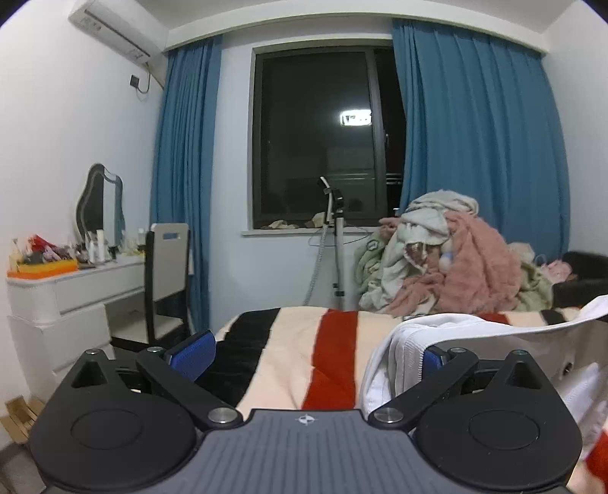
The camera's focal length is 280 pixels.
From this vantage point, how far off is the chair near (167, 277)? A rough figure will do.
4 ft.
